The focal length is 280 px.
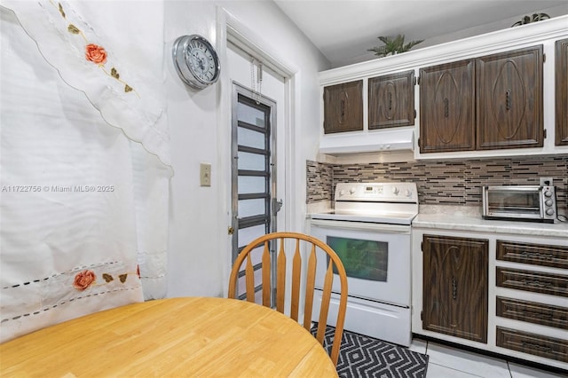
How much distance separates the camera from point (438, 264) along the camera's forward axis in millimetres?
2051

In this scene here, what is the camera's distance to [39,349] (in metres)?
0.70

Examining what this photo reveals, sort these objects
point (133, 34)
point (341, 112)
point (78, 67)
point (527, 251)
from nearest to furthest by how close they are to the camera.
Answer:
point (78, 67) → point (133, 34) → point (527, 251) → point (341, 112)

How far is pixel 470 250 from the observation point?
1.95m

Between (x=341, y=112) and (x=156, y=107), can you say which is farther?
(x=341, y=112)

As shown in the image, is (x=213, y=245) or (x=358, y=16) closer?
(x=213, y=245)

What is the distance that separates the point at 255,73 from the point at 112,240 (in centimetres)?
150

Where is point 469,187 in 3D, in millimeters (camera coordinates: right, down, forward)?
(1629, -12, 2473)

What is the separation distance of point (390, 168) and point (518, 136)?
3.29 feet

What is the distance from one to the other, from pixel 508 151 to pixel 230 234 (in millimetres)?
2112

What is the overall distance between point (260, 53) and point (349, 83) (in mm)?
1067

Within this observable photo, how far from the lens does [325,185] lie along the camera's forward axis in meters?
2.94

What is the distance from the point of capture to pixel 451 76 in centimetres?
226

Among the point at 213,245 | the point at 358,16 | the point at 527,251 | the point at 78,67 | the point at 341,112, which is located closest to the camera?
the point at 78,67

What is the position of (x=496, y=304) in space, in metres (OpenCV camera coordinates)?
(1.42, 0.78, 1.89)

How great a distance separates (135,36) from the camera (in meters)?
1.03

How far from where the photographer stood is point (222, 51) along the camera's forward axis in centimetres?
154

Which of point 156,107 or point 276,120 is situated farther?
point 276,120

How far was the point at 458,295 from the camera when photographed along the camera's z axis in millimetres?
1997

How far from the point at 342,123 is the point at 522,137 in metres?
1.37

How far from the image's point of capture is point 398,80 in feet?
8.07

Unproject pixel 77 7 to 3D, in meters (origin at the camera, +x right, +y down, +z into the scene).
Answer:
(-0.63, -0.56, 0.87)

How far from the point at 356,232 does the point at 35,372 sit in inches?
80.0
